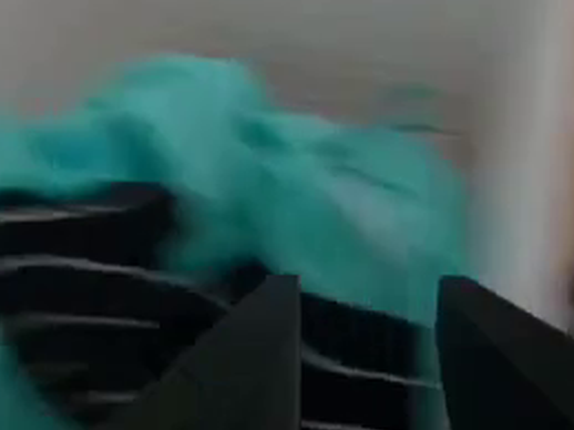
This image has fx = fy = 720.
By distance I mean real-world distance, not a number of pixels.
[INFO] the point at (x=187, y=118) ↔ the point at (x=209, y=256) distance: 5.4 cm
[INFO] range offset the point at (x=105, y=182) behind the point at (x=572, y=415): 21.4 cm
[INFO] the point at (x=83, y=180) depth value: 28.0 cm
